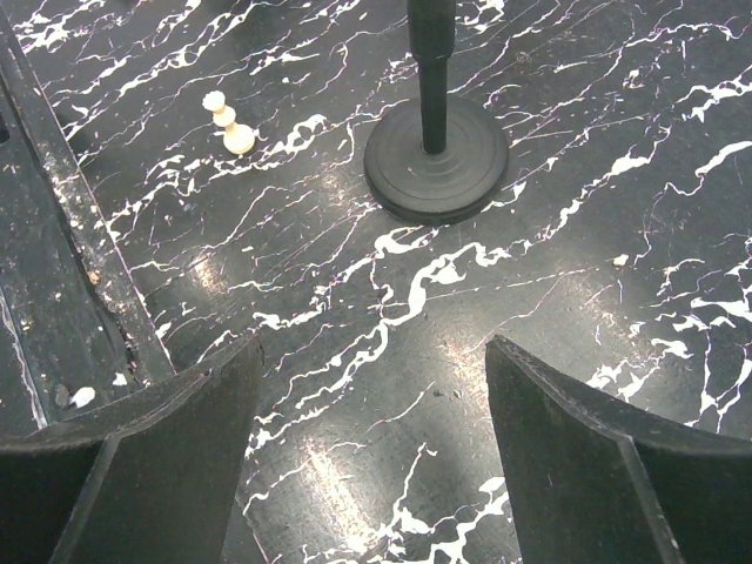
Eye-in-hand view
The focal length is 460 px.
The forward distance from the fingertips along the gripper's axis to the round-based stand at (427, 188) is 187 mm.
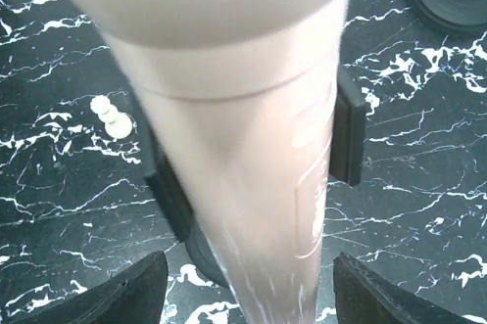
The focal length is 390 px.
The forward distance from the fingertips along the gripper's axis to the round-based stand at (460, 4) is 333 mm.
